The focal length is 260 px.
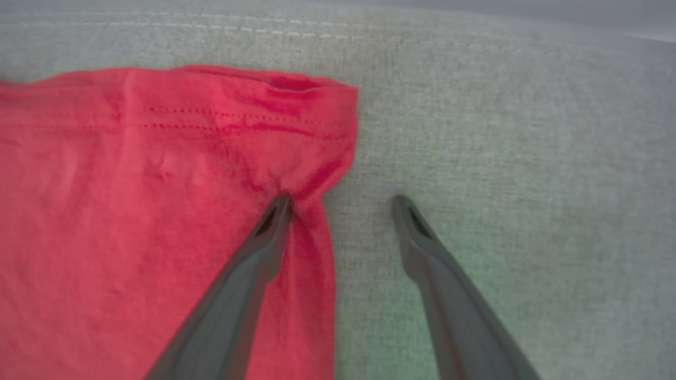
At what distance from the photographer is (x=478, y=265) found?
105 millimetres

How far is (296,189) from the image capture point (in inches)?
4.53

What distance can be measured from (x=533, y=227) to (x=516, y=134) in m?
0.04

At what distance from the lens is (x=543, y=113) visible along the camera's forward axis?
4.40 inches

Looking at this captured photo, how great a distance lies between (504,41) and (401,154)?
0.248ft

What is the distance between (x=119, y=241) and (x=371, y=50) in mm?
148

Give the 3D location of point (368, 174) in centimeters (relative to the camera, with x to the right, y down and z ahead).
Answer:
(1.3, -0.5, 10.8)

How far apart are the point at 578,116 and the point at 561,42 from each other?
0.04 meters

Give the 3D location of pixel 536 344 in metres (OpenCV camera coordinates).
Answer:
(0.081, 0.064, 0.100)

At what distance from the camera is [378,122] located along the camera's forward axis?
11.3 centimetres

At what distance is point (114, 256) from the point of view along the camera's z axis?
11.6 cm

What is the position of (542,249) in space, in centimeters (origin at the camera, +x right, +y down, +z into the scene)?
(8.6, 2.6, 10.5)

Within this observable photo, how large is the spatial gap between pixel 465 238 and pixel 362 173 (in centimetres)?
5.1

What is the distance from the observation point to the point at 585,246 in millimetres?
104

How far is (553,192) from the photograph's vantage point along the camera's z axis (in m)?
0.11

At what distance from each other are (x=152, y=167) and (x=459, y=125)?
5.49 inches

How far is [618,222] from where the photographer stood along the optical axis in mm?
104

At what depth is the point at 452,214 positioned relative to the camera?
0.352 ft
